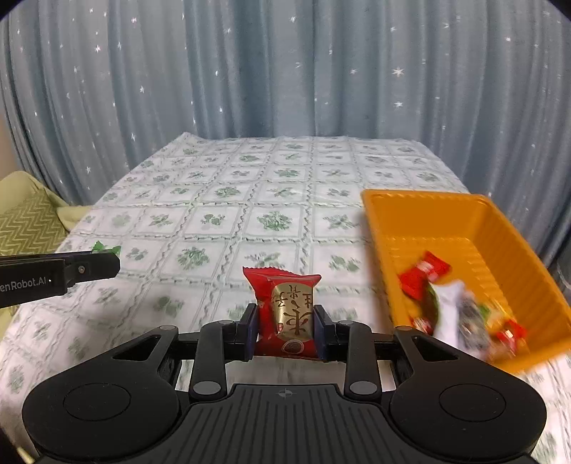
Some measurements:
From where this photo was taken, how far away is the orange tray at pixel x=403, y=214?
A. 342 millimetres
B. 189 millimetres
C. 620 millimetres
A. 342 millimetres

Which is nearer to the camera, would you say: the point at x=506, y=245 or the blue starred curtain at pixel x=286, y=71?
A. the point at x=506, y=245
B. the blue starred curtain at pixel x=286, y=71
A. the point at x=506, y=245

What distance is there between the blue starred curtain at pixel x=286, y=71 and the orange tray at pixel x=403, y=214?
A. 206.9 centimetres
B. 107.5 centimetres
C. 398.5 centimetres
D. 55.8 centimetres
D. 55.8 centimetres

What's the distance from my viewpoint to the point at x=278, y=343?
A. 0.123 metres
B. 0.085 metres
A. 0.123 metres

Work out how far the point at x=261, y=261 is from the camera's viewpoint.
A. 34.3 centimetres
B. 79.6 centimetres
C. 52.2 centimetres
A. 34.3 centimetres

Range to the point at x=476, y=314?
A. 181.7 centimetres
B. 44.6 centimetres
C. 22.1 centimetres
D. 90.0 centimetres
C. 22.1 centimetres

